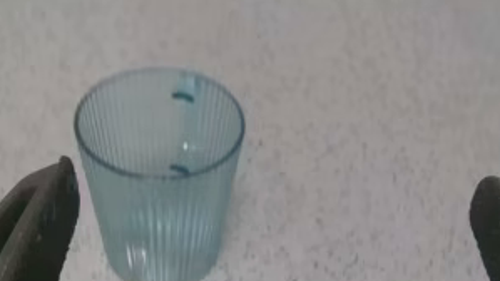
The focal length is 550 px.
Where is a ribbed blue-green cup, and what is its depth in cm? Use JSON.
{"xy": [158, 119], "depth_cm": 31.5}
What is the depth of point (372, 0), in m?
0.59
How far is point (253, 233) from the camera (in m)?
0.36
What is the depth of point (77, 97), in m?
0.44
